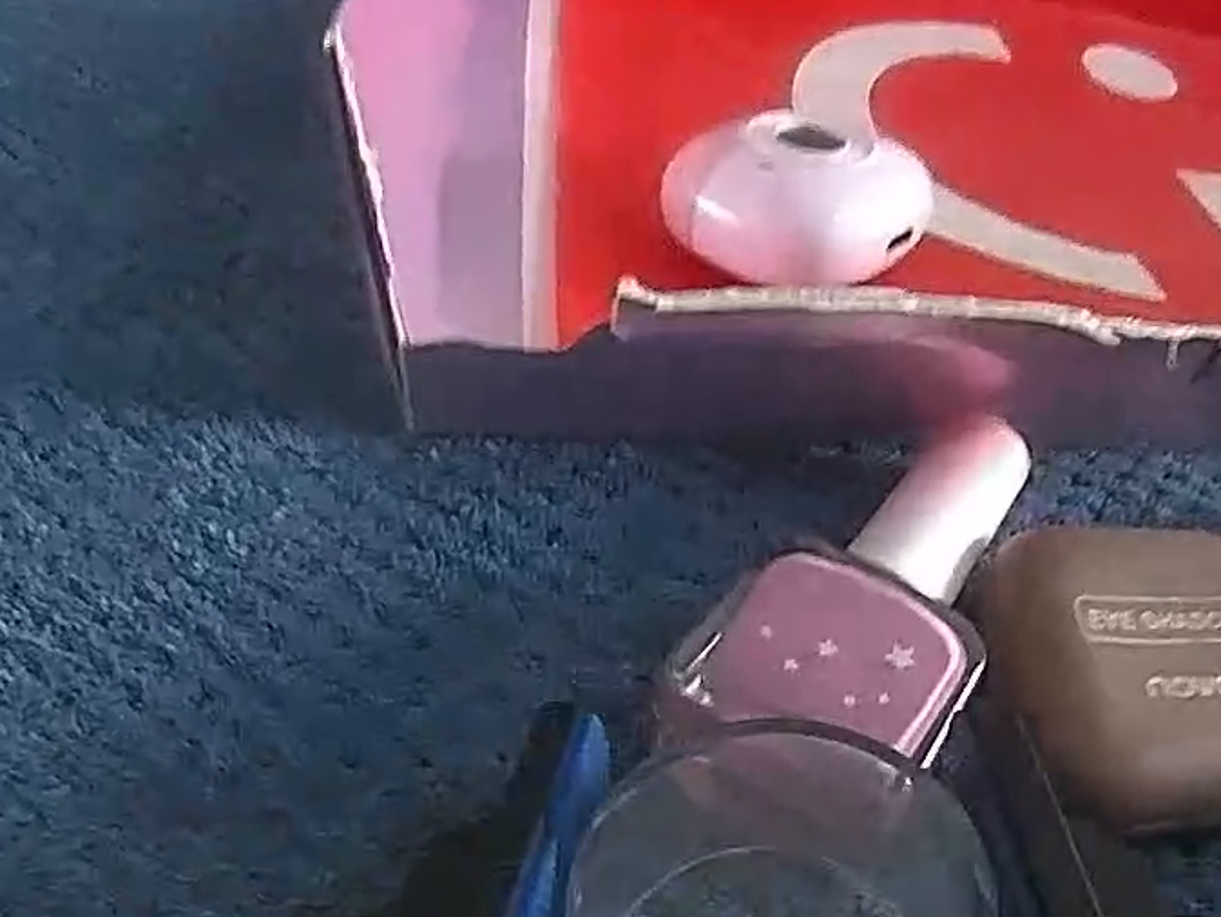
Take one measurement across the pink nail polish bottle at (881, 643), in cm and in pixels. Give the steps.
Actual size: about 3.0 cm
Opposite edges: (814, 549), (946, 734)
Size in pixels = sqrt((946 - 814)^2 + (734 - 549)^2) = 227 px
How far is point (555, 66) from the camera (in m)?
0.265
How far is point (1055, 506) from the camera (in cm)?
18.6
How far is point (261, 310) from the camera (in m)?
0.186
